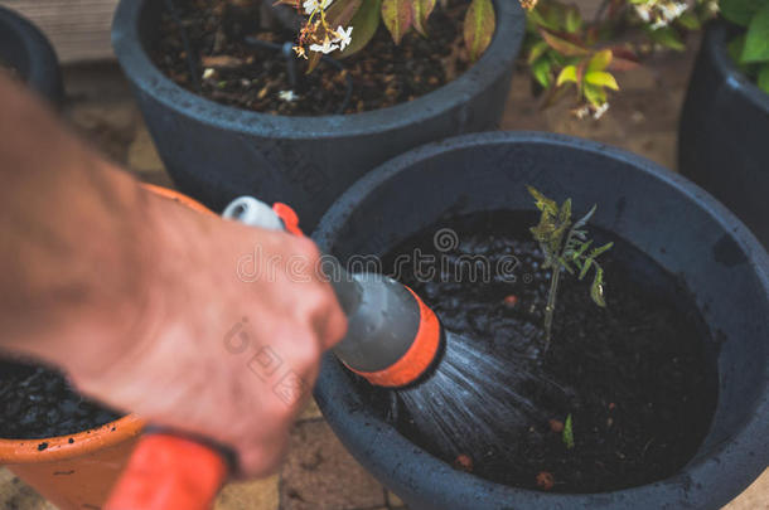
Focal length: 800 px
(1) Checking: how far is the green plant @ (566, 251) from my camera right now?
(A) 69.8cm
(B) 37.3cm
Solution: (A) 69.8cm
